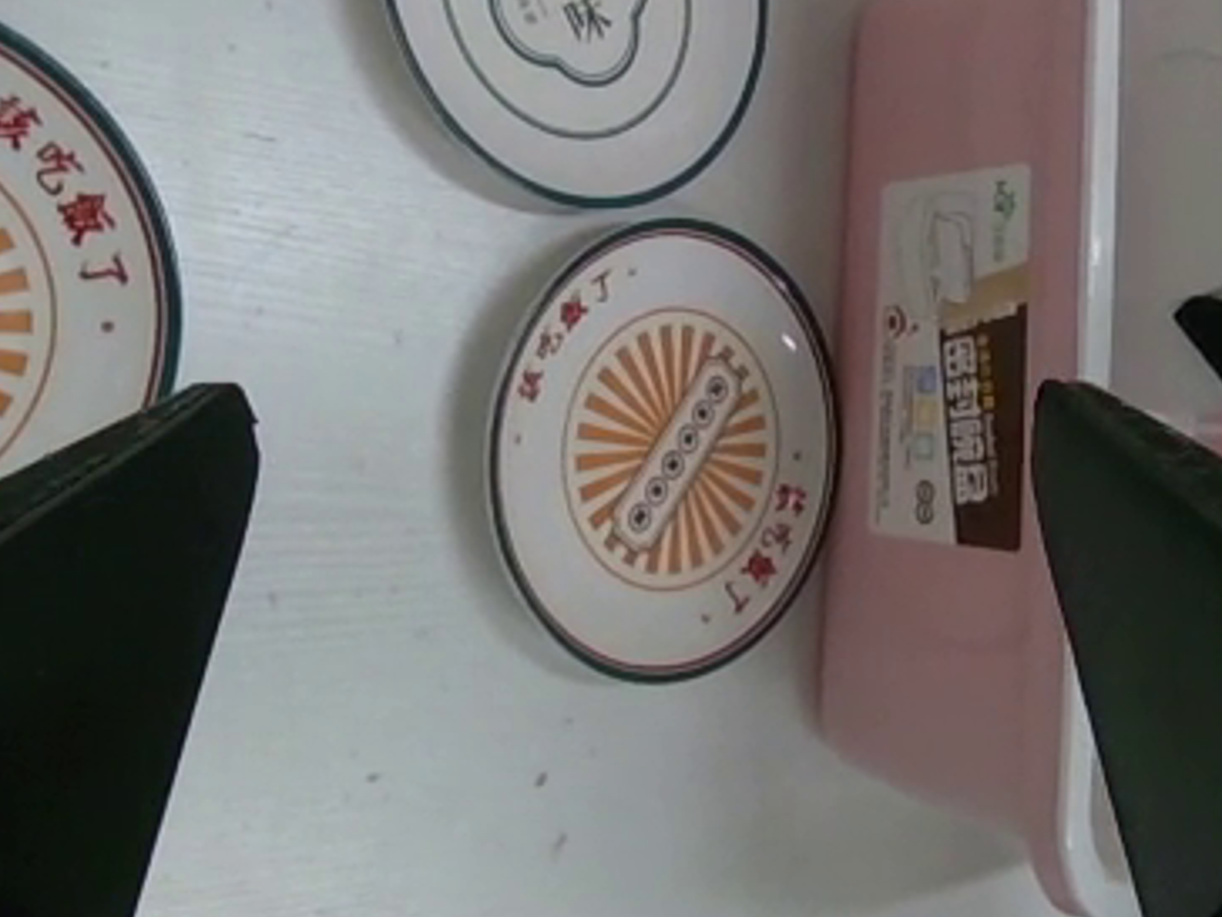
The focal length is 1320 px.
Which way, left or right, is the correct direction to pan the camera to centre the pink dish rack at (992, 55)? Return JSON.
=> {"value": "right"}
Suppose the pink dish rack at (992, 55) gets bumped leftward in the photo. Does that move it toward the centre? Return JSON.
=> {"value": "yes"}
